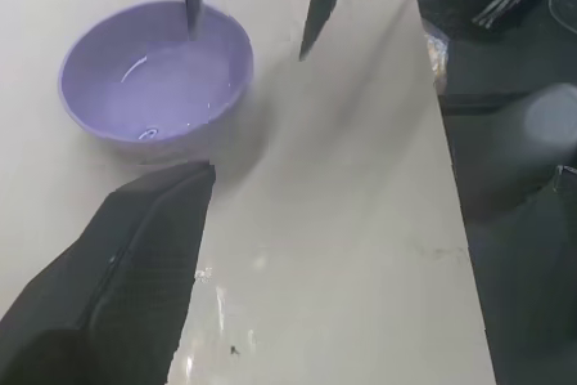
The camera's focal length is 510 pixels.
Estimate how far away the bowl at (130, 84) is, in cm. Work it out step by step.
Actual size ≈ 12.8 cm
Edge pixels: (69, 114), (243, 30)
Apparent size = √((243 − 69)² + (114 − 30)²) = 193 px
Depth = focal length × actual size / apparent size = 510 × 12.8 / 193 = 33.8 cm
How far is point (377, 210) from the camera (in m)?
0.358
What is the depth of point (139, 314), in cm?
6.7
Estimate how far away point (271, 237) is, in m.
0.344
